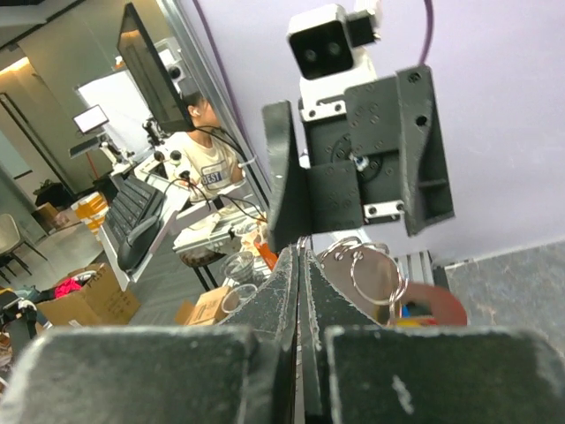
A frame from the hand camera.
the point at <531, 260> depth estimate ... 71 centimeters
shallower of the point at <226, 212> and the point at <128, 384> ... the point at <128, 384>
Euclidean distance the point at <214, 182> to the point at <128, 384> ... 84 centimeters
